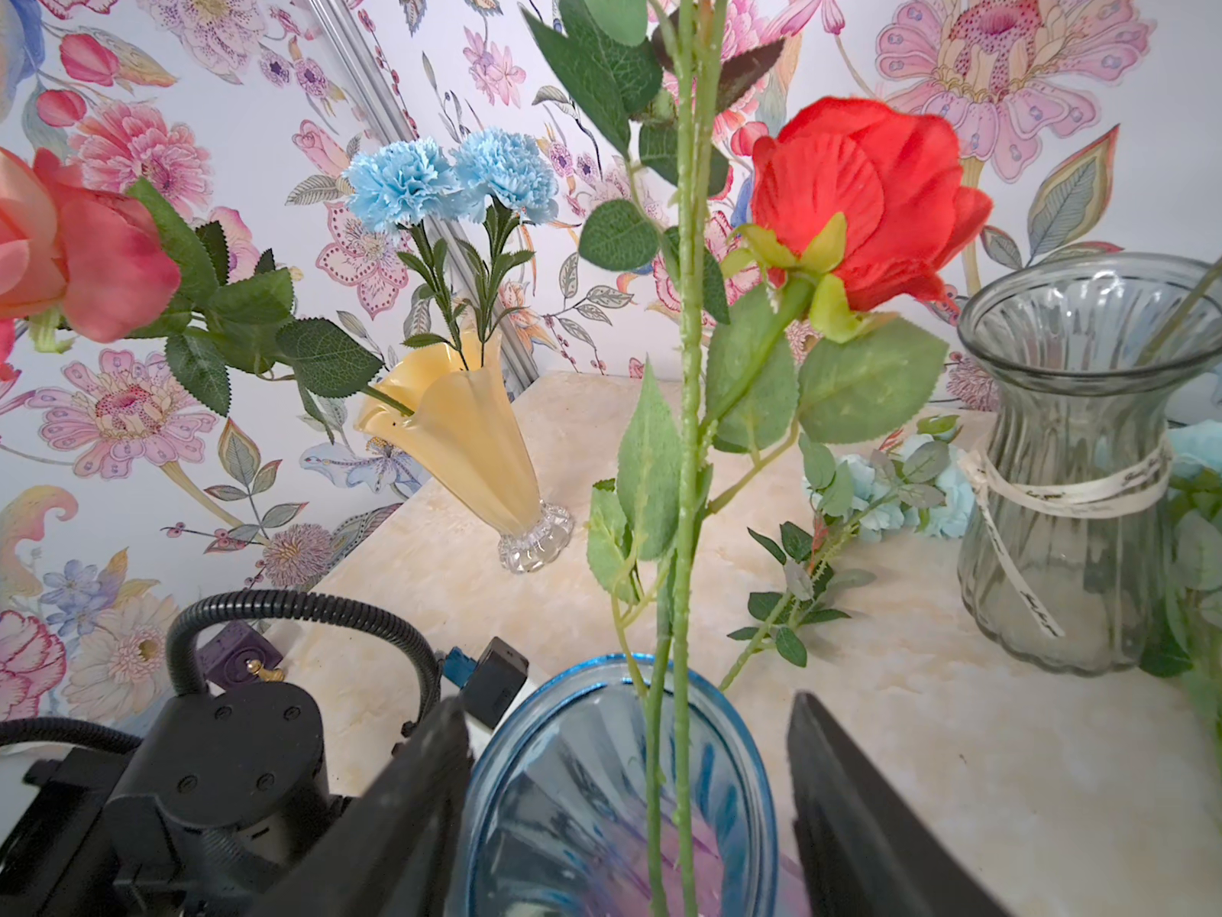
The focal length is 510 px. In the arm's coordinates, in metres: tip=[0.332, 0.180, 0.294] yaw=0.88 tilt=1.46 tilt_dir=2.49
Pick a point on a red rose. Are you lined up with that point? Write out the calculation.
Red rose: at (861, 199)
Going straight down, the gripper lands at: (733, 896)
Gap right in the image ≈ 0.090 m
Gap up in the image ≈ 0.120 m
Image right, in the arm's axes = (cos(yaw), sin(yaw)) = (cos(0.88), sin(0.88)) = (0.637, 0.771)
Image up, in the arm's axes = (-sin(yaw), cos(yaw)) = (-0.771, 0.637)
Move = gap right · image right + gap up · image up = 0.090 · (0.637, 0.771) + 0.120 · (-0.771, 0.637) = (-0.035, 0.146) m
Target = tip + move = (0.332, 0.180) + (-0.035, 0.146) = (0.297, 0.326) m
Length of the move = √((-0.035)² + 0.146²) = 0.150 m
Lined up (within 0.02 m)? 0.150 ≥ 0.02, so no
